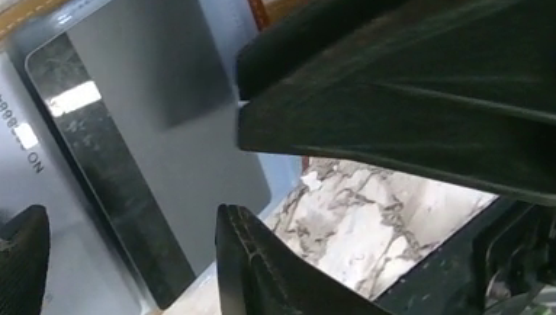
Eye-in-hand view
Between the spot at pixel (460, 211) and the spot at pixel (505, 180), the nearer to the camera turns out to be the spot at pixel (505, 180).
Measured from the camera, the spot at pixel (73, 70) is 145 mm away.
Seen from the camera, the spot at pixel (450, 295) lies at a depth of 367 mm.
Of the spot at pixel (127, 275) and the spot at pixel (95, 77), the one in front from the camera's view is the spot at pixel (95, 77).
